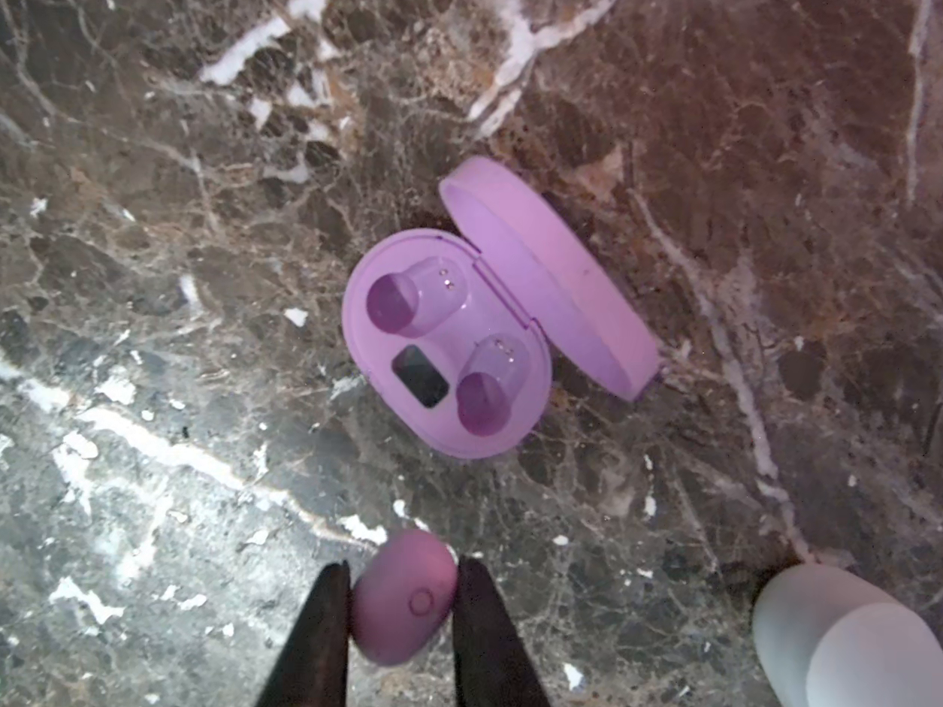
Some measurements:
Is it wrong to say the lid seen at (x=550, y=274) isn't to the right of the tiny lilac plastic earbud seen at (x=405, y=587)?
Yes.
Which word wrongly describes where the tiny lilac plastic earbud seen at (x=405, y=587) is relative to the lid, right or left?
Right.
